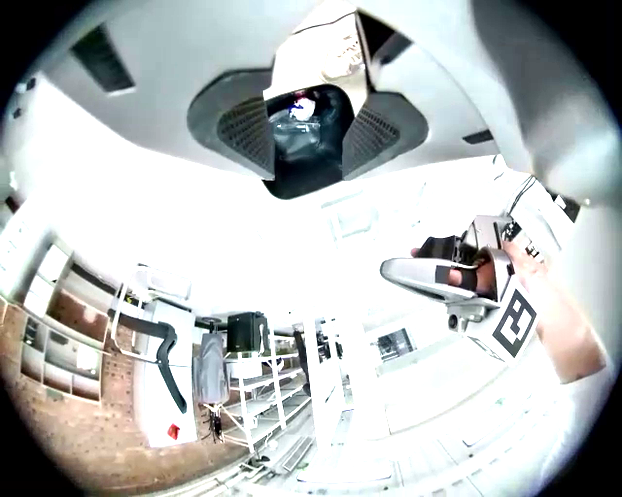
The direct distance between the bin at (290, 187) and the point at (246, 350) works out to 187.8 centimeters.
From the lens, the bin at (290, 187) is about 37.0 centimeters away.
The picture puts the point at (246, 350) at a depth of 145.9 centimeters.
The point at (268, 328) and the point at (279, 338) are 48.4 centimeters apart.
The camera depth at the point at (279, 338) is 305.9 centimeters.
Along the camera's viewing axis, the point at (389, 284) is 47.0 centimeters out.
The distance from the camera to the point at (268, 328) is 282.2 centimeters.
